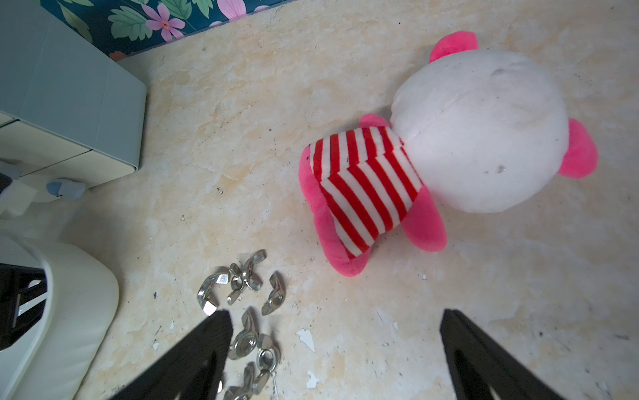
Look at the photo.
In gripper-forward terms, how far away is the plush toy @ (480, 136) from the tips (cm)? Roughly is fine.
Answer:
Approximately 7 cm.
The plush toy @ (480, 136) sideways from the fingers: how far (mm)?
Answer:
That's 90 mm to the right.
